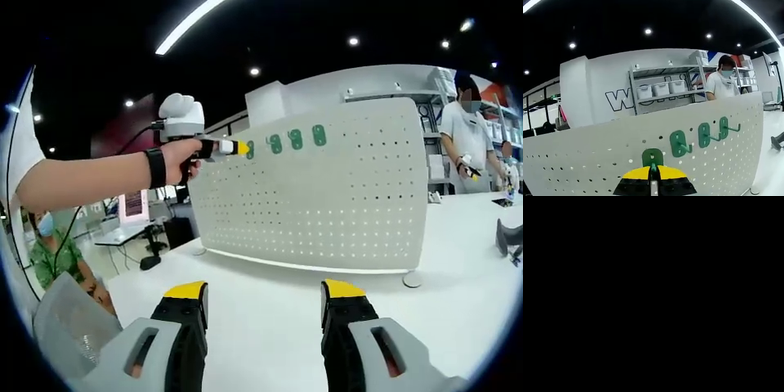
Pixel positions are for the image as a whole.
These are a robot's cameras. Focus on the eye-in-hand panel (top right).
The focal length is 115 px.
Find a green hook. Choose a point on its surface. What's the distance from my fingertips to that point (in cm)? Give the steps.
Where the fingertips would meet: pixel (649, 156), depth ≈ 12.4 cm
Green hook: pixel (652, 158), depth ≈ 12.5 cm
Ahead = object depth - fingertip depth = 12.5 - 12.4 = 0.1 cm
Right of the fingertips ≈ 0.3 cm
Down from the fingertips ≈ 0.2 cm
Distance = √(ahead² + right² + down²) = √(0.1² + 0.3² + 0.2²) = 0.4 cm
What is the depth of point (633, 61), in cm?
257.9
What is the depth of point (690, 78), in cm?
284.0
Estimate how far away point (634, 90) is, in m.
1.980
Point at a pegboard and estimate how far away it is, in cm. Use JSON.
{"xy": [583, 164], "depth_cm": 14.4}
